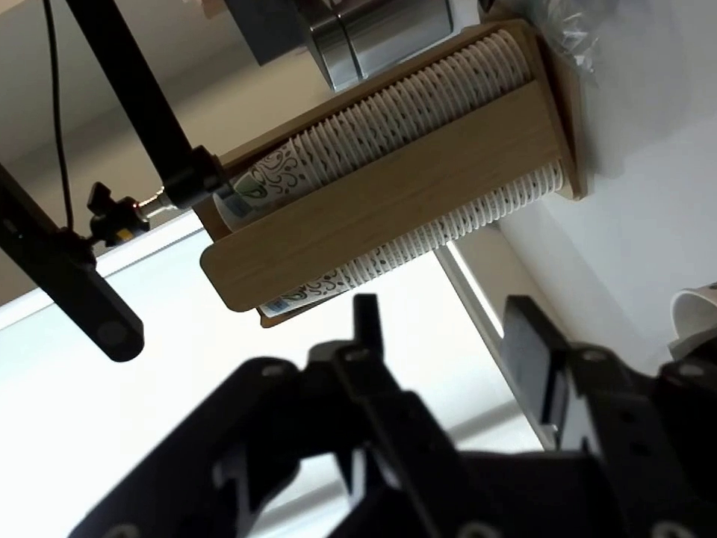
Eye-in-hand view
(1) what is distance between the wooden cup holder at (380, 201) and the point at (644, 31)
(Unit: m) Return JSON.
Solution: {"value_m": 0.306}
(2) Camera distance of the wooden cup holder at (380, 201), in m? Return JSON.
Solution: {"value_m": 0.648}
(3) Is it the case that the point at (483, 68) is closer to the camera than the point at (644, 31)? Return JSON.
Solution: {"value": false}
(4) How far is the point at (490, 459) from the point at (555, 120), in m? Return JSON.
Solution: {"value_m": 0.617}
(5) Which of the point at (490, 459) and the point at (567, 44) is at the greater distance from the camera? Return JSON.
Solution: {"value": "point at (567, 44)"}
